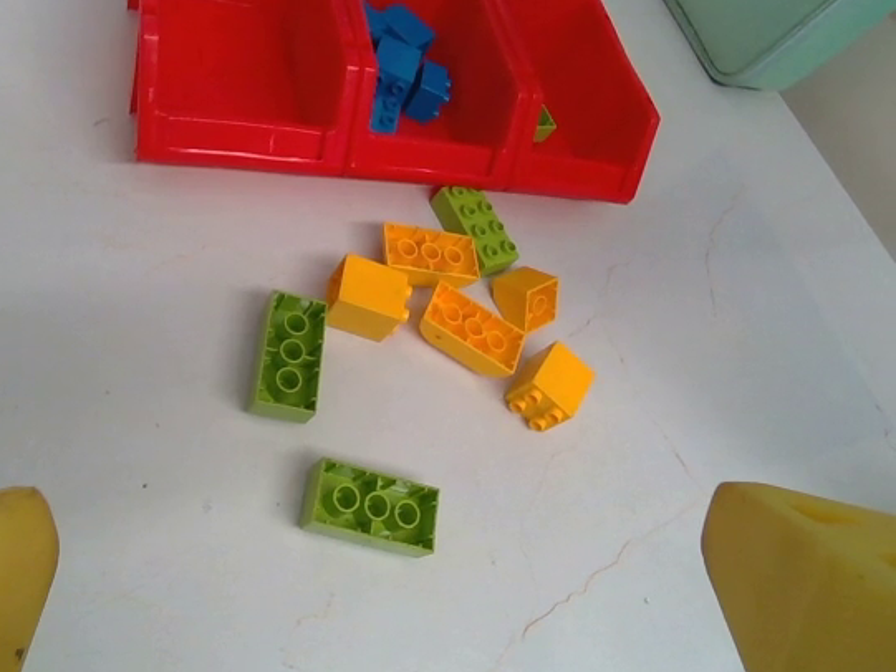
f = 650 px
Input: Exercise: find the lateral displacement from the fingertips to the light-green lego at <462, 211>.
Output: 5.9 cm to the right
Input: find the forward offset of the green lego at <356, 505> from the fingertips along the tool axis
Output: about 16.2 cm
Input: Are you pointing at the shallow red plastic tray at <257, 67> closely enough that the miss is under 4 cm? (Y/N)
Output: N
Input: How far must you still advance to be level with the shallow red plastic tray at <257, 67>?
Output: about 39.8 cm
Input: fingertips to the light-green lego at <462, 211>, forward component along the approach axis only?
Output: about 33.8 cm
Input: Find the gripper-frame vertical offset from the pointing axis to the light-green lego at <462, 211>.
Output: 7.5 cm down
